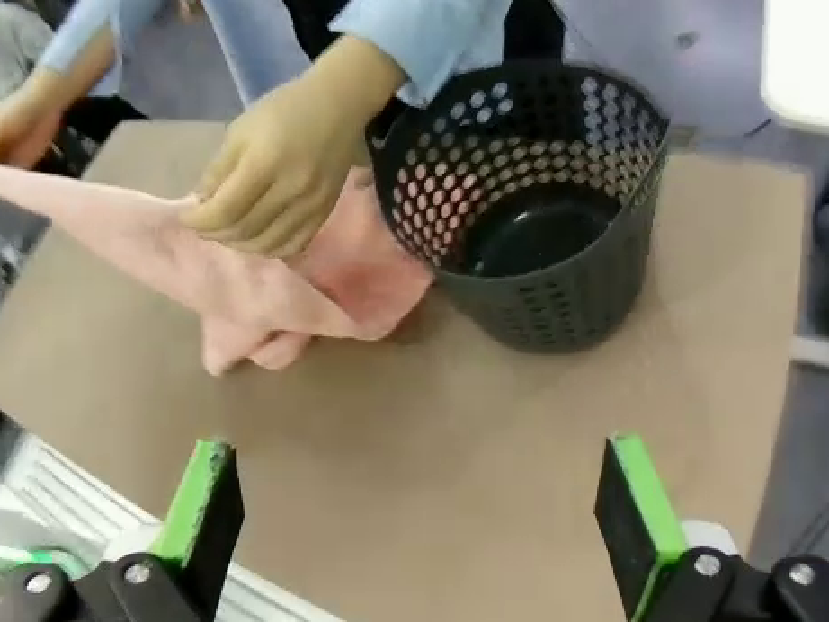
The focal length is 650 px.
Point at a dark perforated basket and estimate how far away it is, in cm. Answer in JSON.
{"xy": [518, 184], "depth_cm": 70.0}
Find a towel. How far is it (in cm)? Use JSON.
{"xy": [355, 283], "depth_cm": 76.5}
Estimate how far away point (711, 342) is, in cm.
58.3
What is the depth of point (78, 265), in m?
1.01
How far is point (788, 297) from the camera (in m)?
0.57
